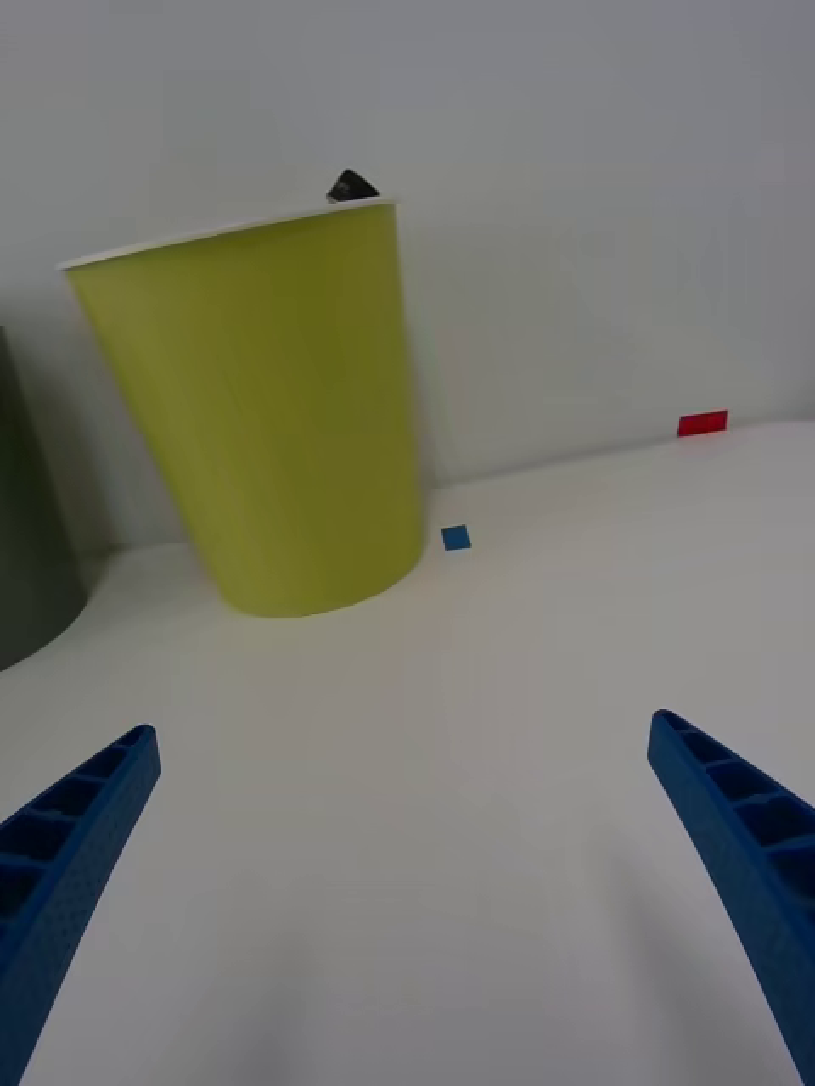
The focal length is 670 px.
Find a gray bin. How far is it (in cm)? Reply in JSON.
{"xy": [26, 543], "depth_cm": 44.1}
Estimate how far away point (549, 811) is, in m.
0.26
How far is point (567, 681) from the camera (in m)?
0.33
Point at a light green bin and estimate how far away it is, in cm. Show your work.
Location: (279, 414)
Edge pixels: (226, 230), (348, 606)
Span in pixels = √((348 − 226)² + (606 − 230)²) = 395 px
True span ≈ 23.0 cm
Depth = focal length × true span / span in pixels = 670 × 23.0 / 395 = 39.0 cm
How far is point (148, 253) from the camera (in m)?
0.31
